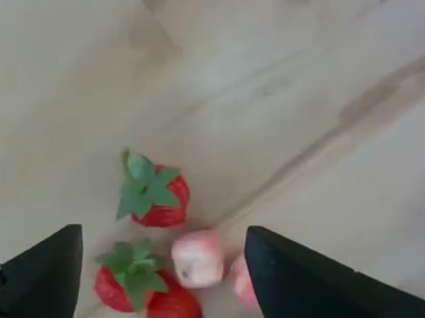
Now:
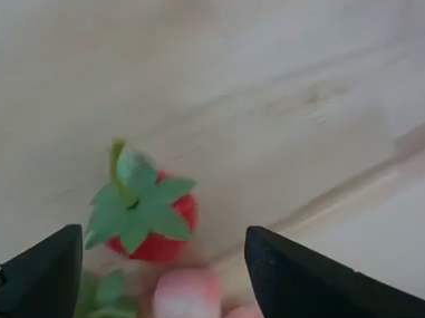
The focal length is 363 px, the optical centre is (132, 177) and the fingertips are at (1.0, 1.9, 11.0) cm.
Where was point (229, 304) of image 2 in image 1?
[231, 256]
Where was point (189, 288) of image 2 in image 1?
[197, 243]
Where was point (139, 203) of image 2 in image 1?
[147, 188]
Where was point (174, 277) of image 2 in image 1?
[187, 236]
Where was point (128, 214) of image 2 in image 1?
[140, 196]
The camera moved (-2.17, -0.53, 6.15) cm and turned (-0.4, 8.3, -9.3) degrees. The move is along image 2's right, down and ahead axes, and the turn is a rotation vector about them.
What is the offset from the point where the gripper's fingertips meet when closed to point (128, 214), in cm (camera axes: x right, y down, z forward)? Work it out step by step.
In image 1: (140, 196)
Lens distortion: small
Without the rotation = (140, 196) rotated by (0.4, -8.3, 9.3) degrees = (84, 190)
Parallax in x = 84 - 128 = -44 px
Pixels from centre = 84 - 132 = -48 px
Depth = (focal length * move right - pixels from centre * move ahead) / parallax = (363 * (-2.17) - (-48) * 6.15) / (-44) = (-787.71 - (-295.2)) / (-44) = -492.51 / (-44) = 11.2 cm
Right of the camera = (x - centre x) * depth / focal length = (128 - 132) * 11.2 / 363 = -0.1 cm
Down from the camera = (y - centre y) * depth / focal length = (214 - 177) * 11.2 / 363 = 1.1 cm
Offset = (right, down, depth) - fingertips = (-0.1, 1.1, 11.2) - (1.0, 1.9, 11.0) = (-1.1, -0.8, 0.2) cm
If I closed now, would that point be between the fingertips? yes
